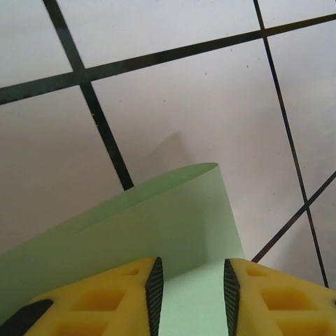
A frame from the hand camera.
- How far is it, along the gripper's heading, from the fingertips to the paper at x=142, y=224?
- 0.7 cm forward.
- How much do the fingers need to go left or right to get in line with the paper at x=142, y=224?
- Roughly 1.7 cm to the left.
